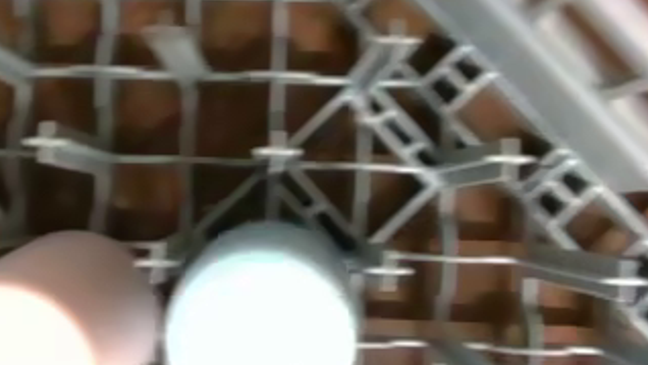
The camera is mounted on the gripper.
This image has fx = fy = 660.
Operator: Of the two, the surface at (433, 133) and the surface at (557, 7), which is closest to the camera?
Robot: The surface at (557, 7).
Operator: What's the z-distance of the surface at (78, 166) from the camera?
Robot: Around 26.3 cm.
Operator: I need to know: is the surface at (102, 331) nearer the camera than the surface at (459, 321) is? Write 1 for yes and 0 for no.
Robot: 1
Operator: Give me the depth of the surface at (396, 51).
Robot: Estimated at 28.0 cm.
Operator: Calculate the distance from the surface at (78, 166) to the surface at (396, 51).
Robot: That's roughly 13.9 cm.
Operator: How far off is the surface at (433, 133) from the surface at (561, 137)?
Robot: Around 5.5 cm, point to point.
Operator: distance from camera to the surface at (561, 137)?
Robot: About 30.5 cm from the camera.
